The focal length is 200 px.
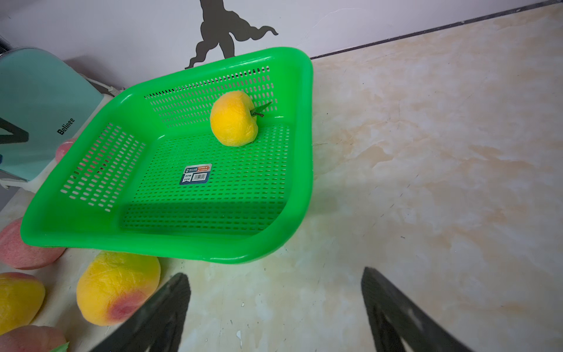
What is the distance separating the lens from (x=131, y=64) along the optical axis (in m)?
0.525

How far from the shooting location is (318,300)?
0.658ft

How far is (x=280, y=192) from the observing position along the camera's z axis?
0.273m

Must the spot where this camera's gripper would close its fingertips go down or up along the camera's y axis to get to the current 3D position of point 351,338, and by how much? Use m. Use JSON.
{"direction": "down", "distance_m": 0.093}

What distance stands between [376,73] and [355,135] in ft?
0.437

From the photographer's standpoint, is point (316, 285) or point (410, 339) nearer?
point (410, 339)

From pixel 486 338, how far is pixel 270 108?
0.334 meters

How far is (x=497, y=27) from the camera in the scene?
313mm

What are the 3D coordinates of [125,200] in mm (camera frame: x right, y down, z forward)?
(-265, 48, 349)

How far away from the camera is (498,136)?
22.9 centimetres

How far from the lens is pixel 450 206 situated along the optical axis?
0.679 feet

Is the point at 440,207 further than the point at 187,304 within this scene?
Yes

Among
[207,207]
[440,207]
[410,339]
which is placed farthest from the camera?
[207,207]

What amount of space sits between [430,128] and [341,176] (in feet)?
0.426

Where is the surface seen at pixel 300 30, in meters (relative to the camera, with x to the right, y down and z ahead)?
(0.052, -0.275, 0.415)

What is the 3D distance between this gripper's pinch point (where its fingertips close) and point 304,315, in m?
0.137

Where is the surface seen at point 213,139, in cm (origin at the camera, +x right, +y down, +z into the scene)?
(-11.5, -5.5, 36.7)

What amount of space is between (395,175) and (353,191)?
0.175ft

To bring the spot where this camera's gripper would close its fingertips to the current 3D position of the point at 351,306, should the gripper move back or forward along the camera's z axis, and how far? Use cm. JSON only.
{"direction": "forward", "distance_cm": 9.6}

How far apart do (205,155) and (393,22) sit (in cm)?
43.4

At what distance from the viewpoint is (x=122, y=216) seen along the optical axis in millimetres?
335

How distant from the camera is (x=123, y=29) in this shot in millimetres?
458

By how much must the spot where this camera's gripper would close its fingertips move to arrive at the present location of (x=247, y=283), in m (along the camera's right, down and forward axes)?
(-0.033, 0.071, 0.133)

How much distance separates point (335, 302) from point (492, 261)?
14.4 centimetres

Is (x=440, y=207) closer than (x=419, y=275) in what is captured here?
No

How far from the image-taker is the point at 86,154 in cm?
31.4

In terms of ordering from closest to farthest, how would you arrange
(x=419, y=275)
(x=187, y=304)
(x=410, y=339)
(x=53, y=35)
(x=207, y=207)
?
(x=410, y=339), (x=187, y=304), (x=419, y=275), (x=207, y=207), (x=53, y=35)
